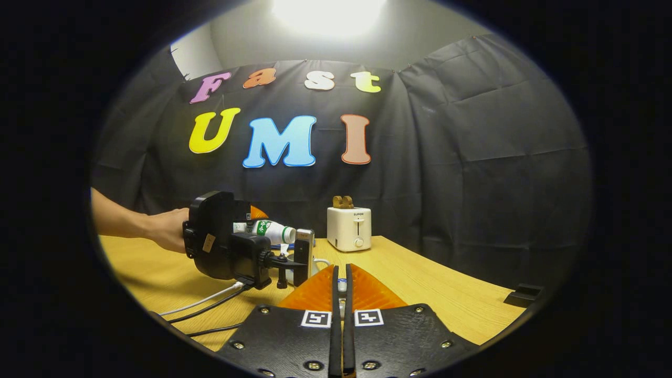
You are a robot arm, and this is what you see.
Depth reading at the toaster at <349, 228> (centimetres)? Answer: 54.7cm
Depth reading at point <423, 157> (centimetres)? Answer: 73.6cm
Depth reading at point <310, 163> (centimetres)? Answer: 78.7cm
